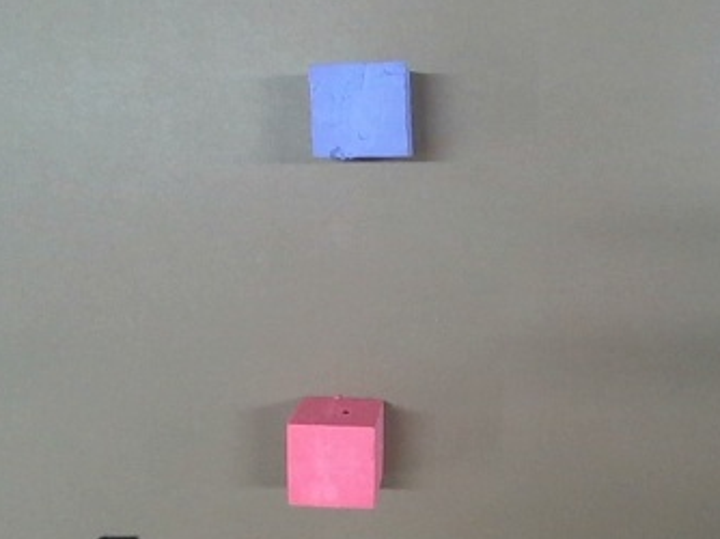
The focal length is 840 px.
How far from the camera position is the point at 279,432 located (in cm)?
63.3

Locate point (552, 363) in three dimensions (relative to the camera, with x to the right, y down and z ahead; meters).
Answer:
(0.142, 0.069, 0.600)

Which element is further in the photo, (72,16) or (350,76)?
(72,16)

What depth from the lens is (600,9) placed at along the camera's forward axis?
1.836 feet

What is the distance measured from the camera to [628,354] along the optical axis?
23.33 inches

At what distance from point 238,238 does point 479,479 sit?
0.252 m

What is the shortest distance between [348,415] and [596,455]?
18.8 cm

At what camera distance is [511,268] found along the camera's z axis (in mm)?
594

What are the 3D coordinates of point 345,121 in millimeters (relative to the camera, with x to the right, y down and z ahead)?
(-8, -94, 535)

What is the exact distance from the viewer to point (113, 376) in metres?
0.641

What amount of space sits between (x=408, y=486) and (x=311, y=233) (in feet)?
0.664

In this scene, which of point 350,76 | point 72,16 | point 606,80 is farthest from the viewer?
point 72,16

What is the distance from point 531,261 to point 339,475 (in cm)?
20.0

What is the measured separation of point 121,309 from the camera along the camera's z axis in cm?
63.3

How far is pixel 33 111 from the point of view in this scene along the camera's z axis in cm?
61.7

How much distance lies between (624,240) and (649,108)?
9.3 cm

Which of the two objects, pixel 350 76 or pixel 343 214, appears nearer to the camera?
pixel 350 76

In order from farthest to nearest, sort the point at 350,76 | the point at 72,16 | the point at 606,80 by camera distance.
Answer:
the point at 72,16, the point at 606,80, the point at 350,76

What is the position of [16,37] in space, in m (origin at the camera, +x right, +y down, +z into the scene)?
(-0.239, -0.163, 0.611)

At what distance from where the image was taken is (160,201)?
617mm

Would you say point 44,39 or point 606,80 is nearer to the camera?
point 606,80

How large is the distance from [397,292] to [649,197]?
19.2 cm

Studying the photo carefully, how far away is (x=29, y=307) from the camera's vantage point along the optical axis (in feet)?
2.102
